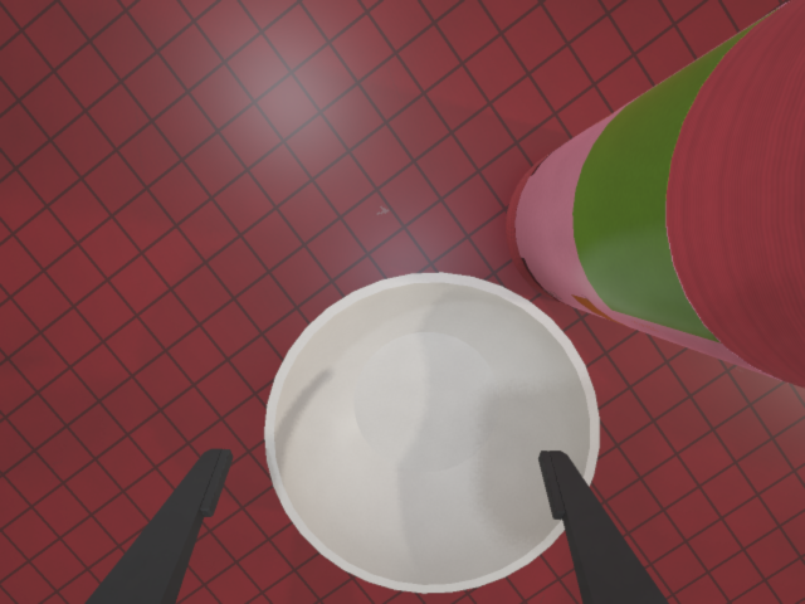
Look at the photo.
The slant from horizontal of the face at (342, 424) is 36°.
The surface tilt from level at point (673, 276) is 89°.
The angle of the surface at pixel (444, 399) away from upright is 90°.
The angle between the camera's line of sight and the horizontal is 83°.
